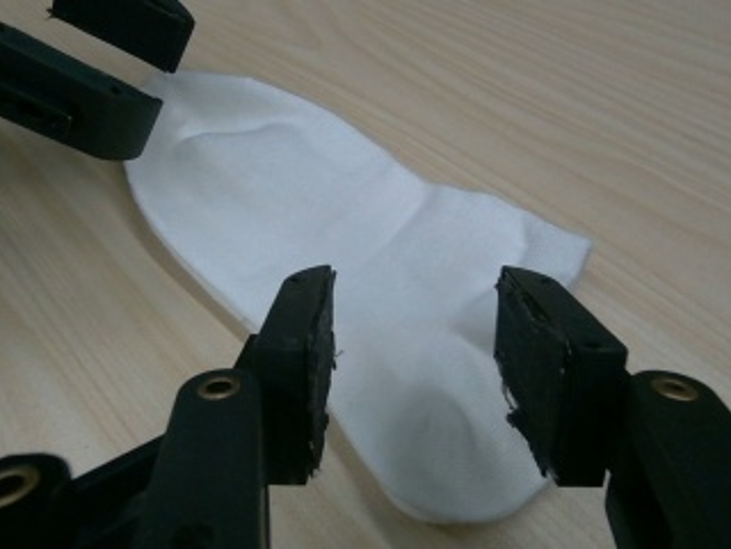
The sock located at (x=346, y=216) appears at a camera distance of 17 centimeters.
The depth of the spot at (x=332, y=245) is 17 centimeters.
The direct distance between the sock located at (x=346, y=216) and the spot at (x=608, y=140) works out to 11 centimeters.
From the lens, the spot at (x=608, y=140) is about 20 centimeters away.
Of the two, the spot at (x=608, y=385) and the spot at (x=234, y=120), the farther is the spot at (x=234, y=120).
